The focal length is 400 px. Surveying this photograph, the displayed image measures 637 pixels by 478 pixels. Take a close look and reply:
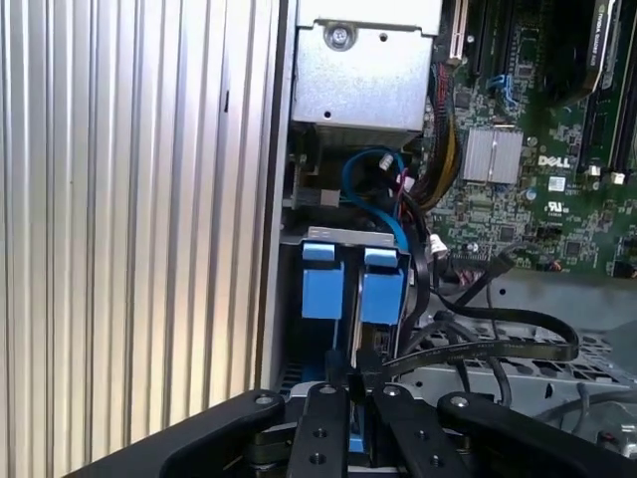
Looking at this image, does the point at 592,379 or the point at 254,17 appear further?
the point at 254,17

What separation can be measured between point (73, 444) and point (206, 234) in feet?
0.834

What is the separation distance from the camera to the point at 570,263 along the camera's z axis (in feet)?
1.099

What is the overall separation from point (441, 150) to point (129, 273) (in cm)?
29.7

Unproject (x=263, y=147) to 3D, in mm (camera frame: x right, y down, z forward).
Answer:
(-50, -85, 352)

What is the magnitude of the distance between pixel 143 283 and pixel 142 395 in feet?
0.371

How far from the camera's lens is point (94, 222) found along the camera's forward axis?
0.361 metres

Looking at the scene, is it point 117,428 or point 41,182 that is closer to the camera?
point 41,182

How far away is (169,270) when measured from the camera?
1.201ft

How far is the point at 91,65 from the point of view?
344 millimetres

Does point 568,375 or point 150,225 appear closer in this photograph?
point 568,375

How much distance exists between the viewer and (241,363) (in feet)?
1.231

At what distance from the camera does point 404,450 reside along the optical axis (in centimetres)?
8.4

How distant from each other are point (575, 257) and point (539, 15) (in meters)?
0.200

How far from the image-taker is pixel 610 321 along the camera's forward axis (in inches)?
13.87

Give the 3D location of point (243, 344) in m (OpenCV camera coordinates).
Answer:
(-0.072, 0.095, 0.373)

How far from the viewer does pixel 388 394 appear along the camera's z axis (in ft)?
0.374

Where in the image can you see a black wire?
(479, 350)
